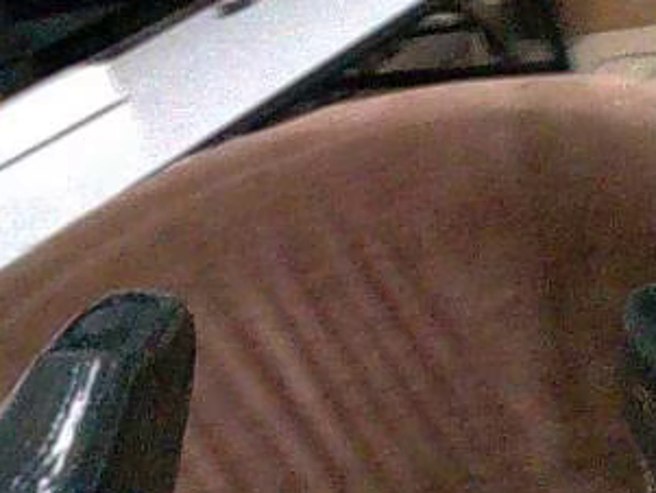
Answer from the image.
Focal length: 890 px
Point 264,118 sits 920 millimeters from the camera.
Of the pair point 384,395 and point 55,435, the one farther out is point 384,395.
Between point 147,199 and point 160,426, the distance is 685 millimeters.
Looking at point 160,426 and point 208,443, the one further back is point 208,443.
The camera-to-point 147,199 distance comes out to 755 millimeters.
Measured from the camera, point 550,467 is 723 millimeters away.
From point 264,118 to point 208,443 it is 367 millimeters.
